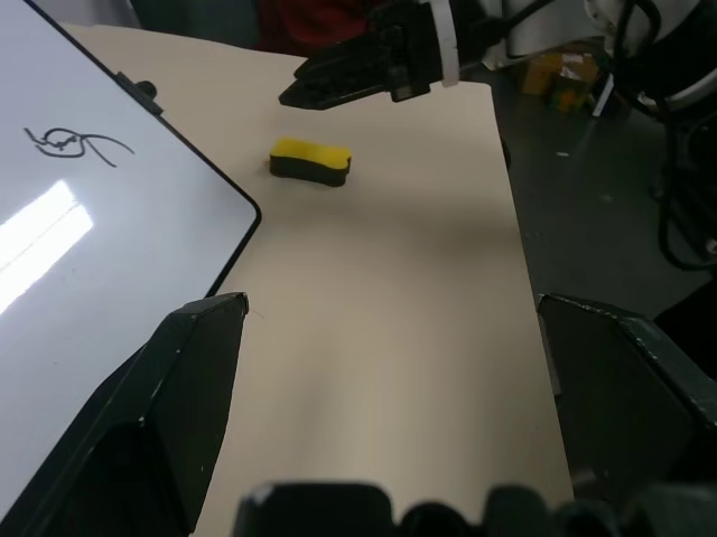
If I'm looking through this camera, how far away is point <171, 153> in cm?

28.4 centimeters.

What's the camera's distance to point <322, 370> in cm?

25.6 centimeters.

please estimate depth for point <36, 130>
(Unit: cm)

22.6 centimeters.

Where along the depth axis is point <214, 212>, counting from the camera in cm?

28.8 centimeters.

